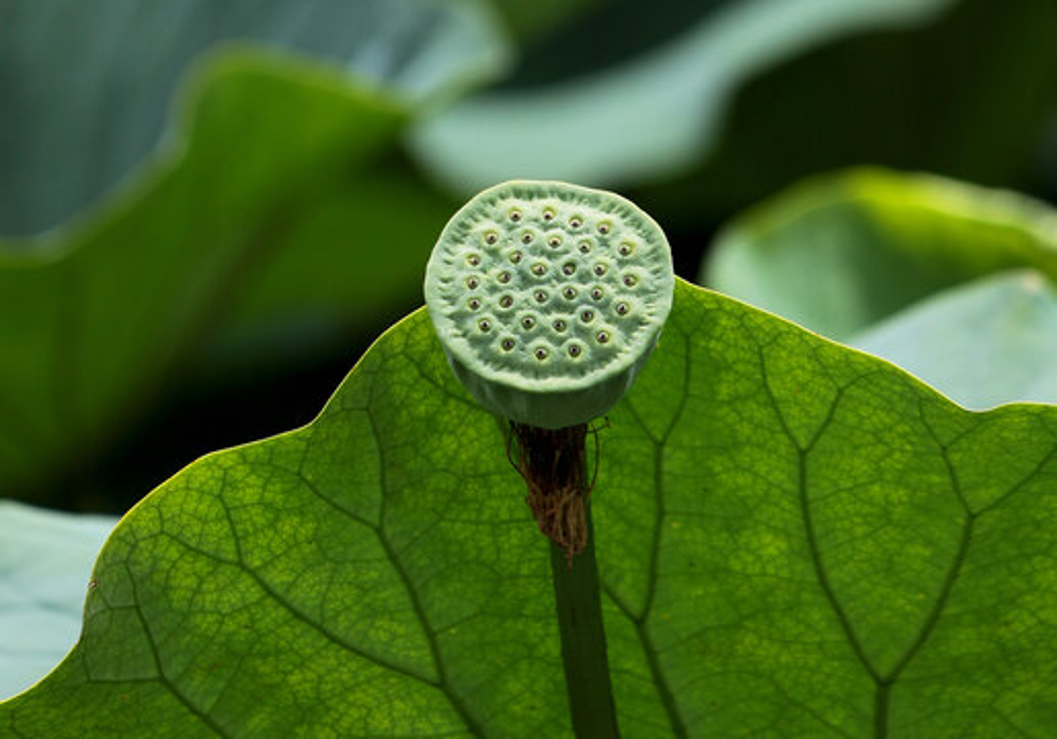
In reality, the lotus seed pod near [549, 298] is 9 centimetres wide.
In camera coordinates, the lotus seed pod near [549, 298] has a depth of 88 centimetres.
